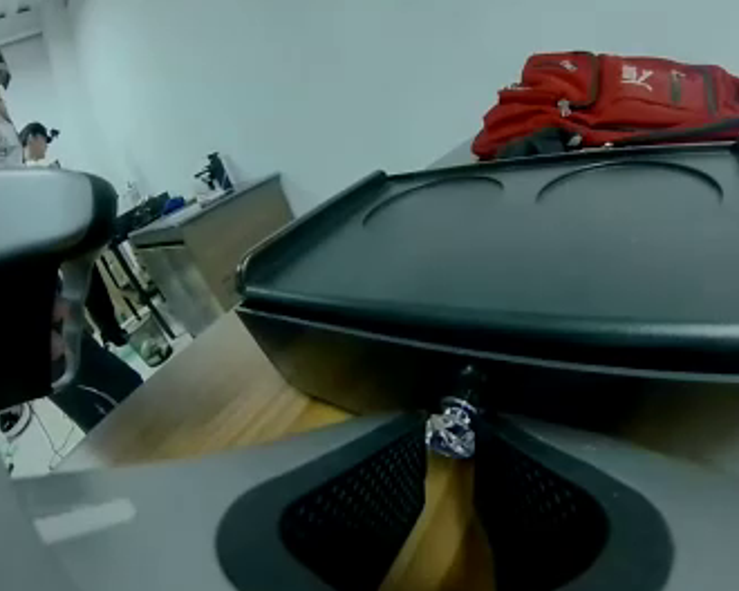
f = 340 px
Find the depth of the surface at (x=717, y=68). Measure in cm.
29.0cm

I'm trying to tell which is farther from the camera, the surface at (x=480, y=146) or the surface at (x=363, y=390).
The surface at (x=480, y=146)

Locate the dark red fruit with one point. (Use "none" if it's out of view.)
none

Locate the small glittering drawer knob with one point. (Use "none" if it's out of view.)
(x=451, y=430)

